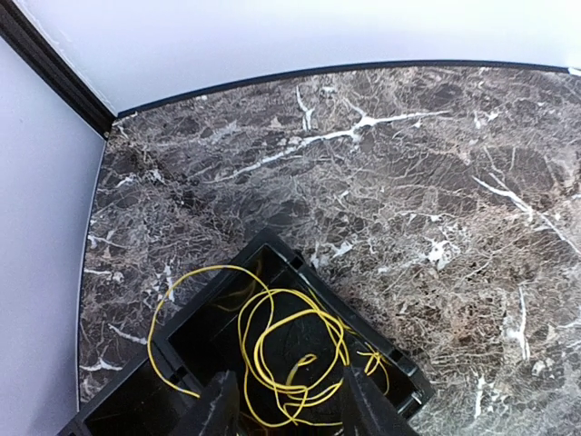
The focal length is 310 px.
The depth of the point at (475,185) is 0.280 metres.
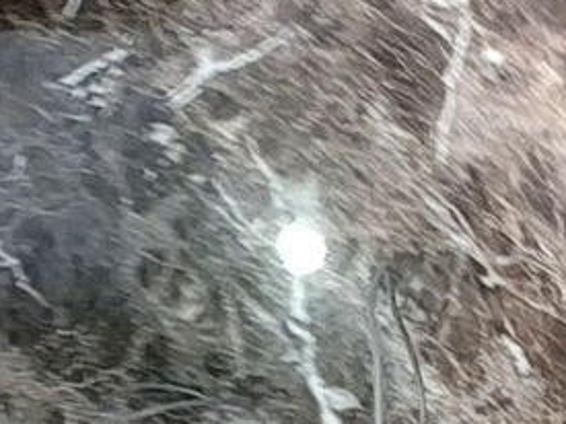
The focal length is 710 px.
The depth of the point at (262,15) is 0.356 metres.
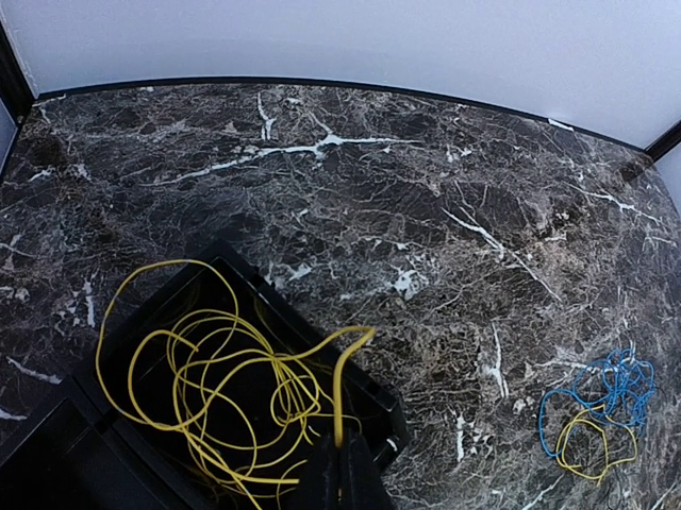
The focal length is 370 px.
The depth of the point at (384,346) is 0.286 metres.
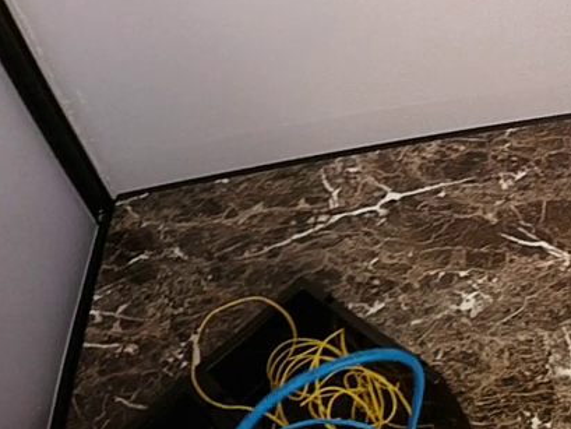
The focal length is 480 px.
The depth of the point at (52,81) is 0.532 metres.
